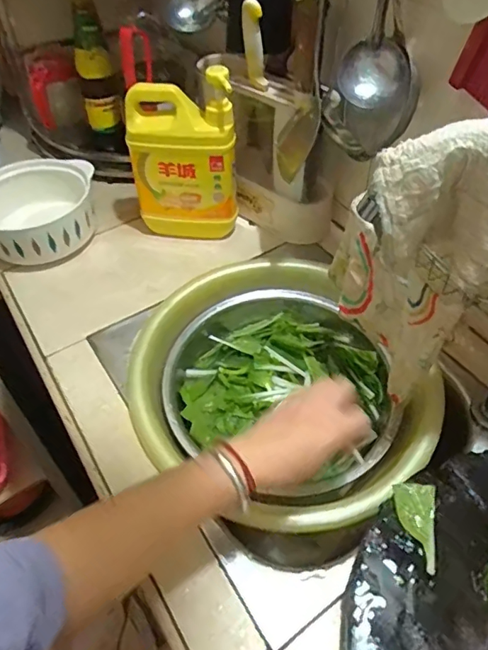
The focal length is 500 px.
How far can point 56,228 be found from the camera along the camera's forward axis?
703 mm

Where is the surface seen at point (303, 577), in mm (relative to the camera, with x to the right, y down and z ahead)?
(56, 235, 483)

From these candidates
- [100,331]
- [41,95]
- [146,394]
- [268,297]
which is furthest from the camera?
[41,95]

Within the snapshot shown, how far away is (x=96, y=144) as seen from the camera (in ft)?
3.459

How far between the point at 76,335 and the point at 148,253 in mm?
174

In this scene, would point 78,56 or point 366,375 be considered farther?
point 78,56

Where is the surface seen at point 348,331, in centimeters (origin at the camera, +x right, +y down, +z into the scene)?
(15.5, 0.8, 74.8)

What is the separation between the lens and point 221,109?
63.3cm

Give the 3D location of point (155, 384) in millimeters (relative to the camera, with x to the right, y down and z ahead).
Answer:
(-110, 73, 632)

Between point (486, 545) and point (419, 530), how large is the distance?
59 millimetres

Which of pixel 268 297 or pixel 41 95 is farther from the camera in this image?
pixel 41 95

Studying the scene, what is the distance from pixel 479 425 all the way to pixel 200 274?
0.408 m

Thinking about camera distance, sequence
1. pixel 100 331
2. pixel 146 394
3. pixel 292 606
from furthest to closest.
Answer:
pixel 100 331 > pixel 146 394 > pixel 292 606

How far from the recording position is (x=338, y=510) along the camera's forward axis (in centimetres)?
51.2

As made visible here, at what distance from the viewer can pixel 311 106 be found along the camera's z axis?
59.4 centimetres

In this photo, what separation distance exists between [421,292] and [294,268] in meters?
0.303

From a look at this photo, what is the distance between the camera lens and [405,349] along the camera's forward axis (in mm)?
513

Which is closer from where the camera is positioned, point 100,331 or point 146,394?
point 146,394

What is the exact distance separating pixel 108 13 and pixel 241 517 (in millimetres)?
774

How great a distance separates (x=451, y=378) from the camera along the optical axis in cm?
61.6

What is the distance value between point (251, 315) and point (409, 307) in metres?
0.318

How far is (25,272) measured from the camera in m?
0.751

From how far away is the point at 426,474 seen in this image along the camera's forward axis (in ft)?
1.631
